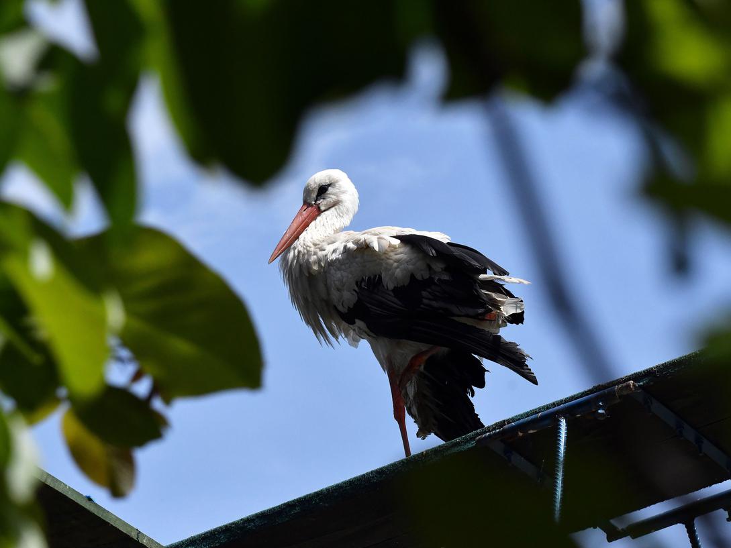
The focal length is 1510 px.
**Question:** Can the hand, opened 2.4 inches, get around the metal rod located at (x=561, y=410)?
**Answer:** Yes

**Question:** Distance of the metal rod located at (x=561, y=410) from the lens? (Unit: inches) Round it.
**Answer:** 140

